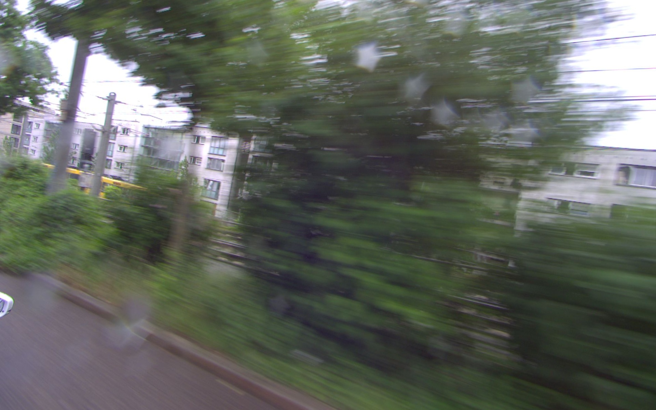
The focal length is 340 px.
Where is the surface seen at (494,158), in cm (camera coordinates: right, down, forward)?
(115, -37, 234)

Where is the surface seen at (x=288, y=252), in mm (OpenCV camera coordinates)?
(-399, 356, 3280)

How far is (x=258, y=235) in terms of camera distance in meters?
3.77

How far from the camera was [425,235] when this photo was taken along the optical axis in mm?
2394

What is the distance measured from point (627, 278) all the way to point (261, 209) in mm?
2987

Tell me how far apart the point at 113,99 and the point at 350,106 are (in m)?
21.2

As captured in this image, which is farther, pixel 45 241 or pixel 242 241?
pixel 45 241

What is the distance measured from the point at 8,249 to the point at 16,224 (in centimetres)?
166

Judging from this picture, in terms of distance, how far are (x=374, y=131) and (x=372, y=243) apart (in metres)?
0.82

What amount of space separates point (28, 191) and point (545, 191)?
1099 centimetres

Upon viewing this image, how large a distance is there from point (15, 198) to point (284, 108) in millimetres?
8602

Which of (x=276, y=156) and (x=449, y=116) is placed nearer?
(x=449, y=116)

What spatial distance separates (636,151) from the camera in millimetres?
2189

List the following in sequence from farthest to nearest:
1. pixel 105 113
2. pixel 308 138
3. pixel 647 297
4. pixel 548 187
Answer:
pixel 105 113, pixel 548 187, pixel 308 138, pixel 647 297

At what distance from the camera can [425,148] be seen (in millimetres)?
2434

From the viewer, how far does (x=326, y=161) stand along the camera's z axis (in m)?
3.09

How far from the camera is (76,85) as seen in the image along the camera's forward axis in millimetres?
6899

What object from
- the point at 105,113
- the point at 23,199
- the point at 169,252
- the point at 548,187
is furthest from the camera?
the point at 105,113

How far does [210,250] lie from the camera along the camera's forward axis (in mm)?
5500

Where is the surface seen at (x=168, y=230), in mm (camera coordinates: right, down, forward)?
(-2532, 251, 5315)

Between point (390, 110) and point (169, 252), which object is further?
point (169, 252)

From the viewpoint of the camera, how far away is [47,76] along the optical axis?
10.4 meters

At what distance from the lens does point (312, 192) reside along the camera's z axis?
328cm
